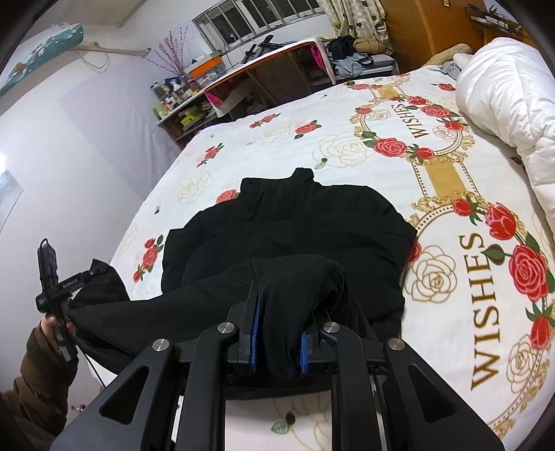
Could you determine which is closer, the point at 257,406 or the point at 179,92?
the point at 257,406

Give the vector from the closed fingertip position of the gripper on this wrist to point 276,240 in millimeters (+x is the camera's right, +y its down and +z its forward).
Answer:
(0, -23, 229)

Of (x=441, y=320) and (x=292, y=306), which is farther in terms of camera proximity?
(x=441, y=320)

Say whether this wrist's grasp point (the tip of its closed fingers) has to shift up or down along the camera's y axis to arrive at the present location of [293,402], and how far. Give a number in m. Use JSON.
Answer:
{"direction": "down", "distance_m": 0.201}

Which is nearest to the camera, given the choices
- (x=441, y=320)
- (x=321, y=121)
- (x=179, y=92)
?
(x=441, y=320)

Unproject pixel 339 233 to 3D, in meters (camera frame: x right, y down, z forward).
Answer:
(0.097, 0.002, 0.319)

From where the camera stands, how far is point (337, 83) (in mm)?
1144

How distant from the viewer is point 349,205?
1.250 feet

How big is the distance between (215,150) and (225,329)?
105.6 centimetres

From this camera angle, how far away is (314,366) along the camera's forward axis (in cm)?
6.3

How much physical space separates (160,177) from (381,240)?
6.117 feet

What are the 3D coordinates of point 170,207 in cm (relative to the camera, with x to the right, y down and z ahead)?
(-42.9, -10.0, 78.8)

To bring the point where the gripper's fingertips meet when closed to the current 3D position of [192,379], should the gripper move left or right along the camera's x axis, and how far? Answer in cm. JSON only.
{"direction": "left", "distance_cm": 2.6}

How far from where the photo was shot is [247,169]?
2.352 ft

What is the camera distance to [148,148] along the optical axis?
152.6cm

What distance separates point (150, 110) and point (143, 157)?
0.510 m

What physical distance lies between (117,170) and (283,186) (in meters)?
1.516

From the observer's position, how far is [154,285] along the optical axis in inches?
21.90

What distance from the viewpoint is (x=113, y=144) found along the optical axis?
120.3 centimetres

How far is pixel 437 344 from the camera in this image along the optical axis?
208 mm

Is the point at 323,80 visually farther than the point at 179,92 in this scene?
No

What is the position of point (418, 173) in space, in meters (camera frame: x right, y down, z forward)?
(0.329, -0.135, 0.397)

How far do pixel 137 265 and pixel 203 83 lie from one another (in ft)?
5.705

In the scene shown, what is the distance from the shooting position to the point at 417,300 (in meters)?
0.266

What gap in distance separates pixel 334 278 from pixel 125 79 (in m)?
2.277

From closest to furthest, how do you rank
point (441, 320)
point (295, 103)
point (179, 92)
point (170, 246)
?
point (441, 320), point (170, 246), point (295, 103), point (179, 92)

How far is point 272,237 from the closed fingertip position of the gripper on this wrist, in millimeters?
237
